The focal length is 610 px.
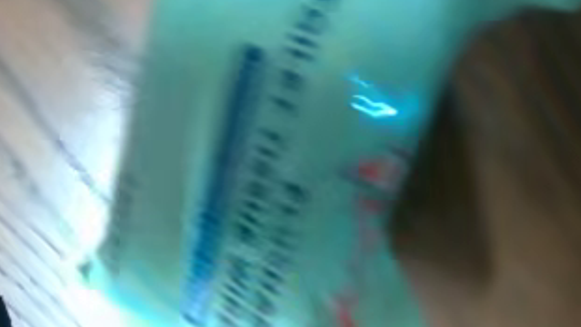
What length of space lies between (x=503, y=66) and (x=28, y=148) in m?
0.107

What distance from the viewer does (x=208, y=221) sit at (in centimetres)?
9.4

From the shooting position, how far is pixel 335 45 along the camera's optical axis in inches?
3.30

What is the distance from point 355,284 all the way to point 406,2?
4.2cm

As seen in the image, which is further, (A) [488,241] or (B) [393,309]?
(A) [488,241]

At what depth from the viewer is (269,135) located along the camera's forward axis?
8.8 centimetres

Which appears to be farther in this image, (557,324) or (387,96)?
(557,324)

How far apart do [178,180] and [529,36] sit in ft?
0.258

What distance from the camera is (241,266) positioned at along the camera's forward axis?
0.093 m

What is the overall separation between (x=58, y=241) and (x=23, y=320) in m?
0.025

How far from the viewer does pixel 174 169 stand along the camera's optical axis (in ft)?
0.311

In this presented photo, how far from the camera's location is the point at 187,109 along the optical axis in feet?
0.302

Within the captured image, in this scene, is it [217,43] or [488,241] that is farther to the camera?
[488,241]

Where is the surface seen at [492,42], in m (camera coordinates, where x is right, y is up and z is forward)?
(0.042, 0.025, 0.124)

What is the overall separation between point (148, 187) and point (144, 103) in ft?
0.044

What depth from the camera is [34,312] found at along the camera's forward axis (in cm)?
15.4

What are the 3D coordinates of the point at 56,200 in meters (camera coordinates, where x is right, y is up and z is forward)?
(-0.055, -0.009, 0.144)

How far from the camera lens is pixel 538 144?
0.131 metres

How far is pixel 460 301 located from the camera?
14.5 cm

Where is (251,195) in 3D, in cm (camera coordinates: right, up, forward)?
(-0.6, -0.5, 9.0)

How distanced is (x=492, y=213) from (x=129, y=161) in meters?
0.082
